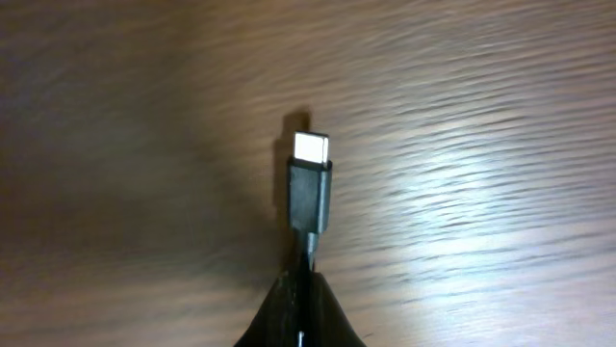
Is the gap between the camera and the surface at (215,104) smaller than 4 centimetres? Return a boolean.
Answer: false
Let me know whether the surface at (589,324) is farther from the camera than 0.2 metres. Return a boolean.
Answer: false
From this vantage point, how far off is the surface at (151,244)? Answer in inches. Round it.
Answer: I'd say 3 inches.
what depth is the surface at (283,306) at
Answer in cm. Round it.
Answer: The depth is 7 centimetres.
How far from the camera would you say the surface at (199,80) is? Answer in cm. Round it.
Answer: Its depth is about 7 centimetres.
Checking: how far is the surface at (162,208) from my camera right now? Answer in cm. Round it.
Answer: I'd estimate 8 centimetres.
